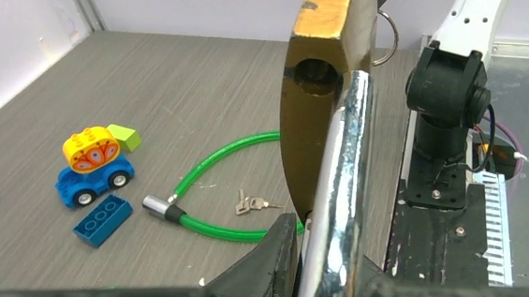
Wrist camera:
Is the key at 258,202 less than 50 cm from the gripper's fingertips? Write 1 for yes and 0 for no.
1
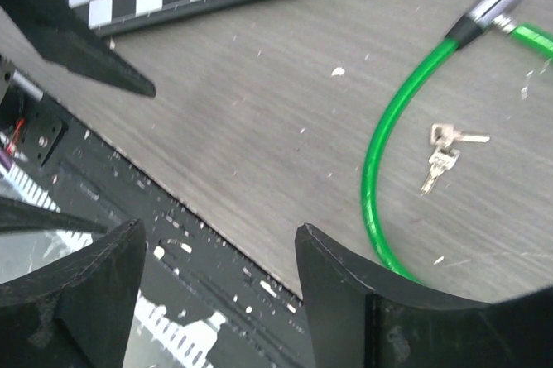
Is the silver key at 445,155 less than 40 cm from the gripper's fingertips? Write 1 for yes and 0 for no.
1
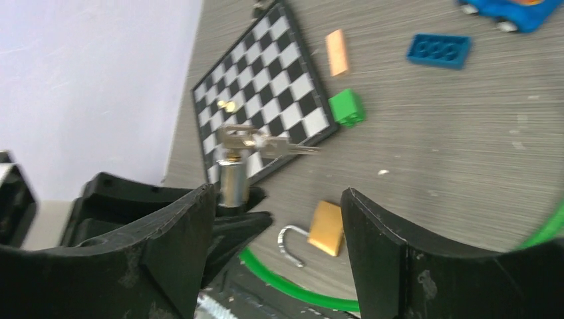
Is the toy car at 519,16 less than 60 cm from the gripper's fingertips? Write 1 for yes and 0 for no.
1
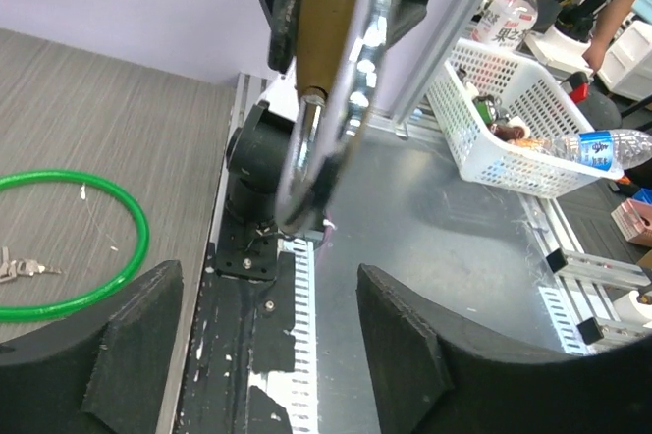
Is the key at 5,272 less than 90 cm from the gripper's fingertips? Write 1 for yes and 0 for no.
1
